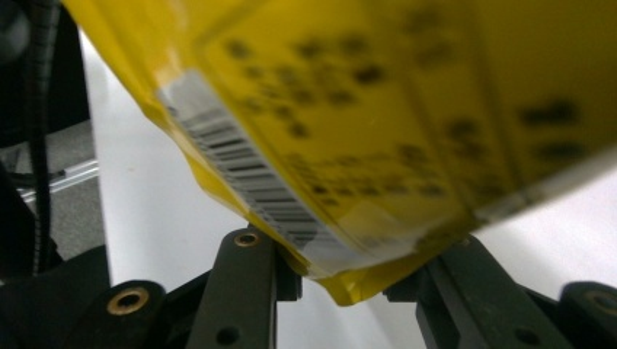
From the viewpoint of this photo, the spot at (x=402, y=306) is 0.128 meters away.
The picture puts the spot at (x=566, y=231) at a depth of 0.142 meters.
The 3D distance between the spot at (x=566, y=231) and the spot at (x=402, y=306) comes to 0.085 meters.
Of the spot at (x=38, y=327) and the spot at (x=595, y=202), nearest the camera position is the spot at (x=595, y=202).
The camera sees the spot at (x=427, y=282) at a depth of 0.068 meters.
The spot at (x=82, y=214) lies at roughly 0.996 meters from the camera.
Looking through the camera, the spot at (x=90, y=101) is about 0.240 meters away.
